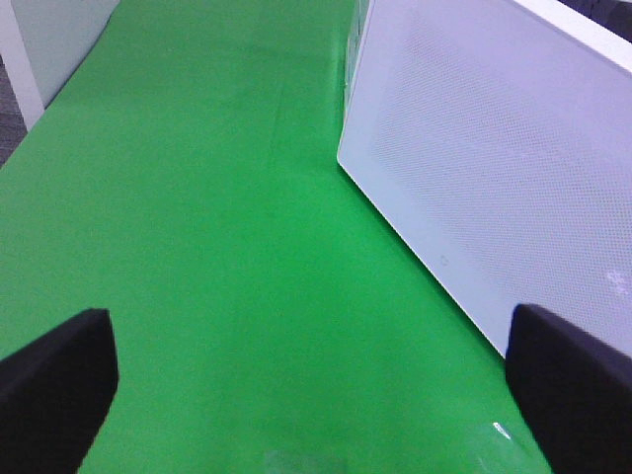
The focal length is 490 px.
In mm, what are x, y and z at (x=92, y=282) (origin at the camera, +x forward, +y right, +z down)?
(413, -186, 57)

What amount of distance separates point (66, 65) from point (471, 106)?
1.630ft

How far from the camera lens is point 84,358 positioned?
0.341 feet

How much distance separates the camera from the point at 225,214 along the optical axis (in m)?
0.481

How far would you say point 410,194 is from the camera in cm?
44.4

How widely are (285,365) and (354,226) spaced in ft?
0.539

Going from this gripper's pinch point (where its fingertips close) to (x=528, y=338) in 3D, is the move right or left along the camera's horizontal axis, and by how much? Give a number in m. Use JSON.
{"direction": "right", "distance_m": 0.049}

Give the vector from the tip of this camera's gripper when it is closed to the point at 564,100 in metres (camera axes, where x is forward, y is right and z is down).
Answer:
(0.169, 0.147, -0.100)

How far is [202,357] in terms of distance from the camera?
14.93 inches

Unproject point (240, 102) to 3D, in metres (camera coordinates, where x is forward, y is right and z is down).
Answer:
(0.609, -0.092, -0.141)

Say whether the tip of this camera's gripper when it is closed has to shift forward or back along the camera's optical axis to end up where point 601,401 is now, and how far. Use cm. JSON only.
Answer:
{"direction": "back", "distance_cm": 3.3}

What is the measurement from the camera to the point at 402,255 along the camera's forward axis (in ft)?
1.551

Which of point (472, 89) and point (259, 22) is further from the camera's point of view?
point (259, 22)

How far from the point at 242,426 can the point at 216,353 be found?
0.060m

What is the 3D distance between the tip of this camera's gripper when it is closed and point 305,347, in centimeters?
28.5

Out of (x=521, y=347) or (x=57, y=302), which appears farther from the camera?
(x=57, y=302)

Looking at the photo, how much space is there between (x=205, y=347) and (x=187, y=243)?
4.23 inches

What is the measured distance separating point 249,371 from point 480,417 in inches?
7.07

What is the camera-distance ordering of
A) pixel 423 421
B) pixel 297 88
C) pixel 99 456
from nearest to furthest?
pixel 99 456 < pixel 423 421 < pixel 297 88

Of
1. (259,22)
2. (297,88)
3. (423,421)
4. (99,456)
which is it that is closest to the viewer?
(99,456)

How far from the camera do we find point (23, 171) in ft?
1.604

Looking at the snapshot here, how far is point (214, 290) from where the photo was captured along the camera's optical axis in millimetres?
421

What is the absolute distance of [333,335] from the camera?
1.331 feet

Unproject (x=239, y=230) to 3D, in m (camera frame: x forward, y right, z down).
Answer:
(0.470, -0.072, 0.015)

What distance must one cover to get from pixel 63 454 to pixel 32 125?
1.912 ft

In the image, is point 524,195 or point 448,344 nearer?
point 524,195

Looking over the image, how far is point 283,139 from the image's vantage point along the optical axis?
0.570 m
